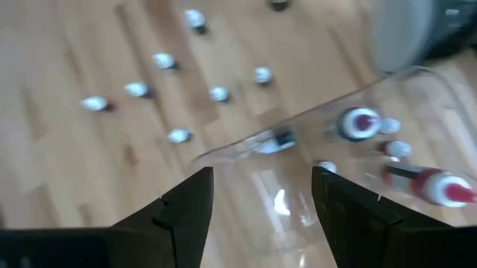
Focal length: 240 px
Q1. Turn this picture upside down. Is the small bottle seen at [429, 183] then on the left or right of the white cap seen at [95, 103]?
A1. left

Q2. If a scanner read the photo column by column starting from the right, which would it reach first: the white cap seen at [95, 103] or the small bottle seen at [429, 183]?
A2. the small bottle

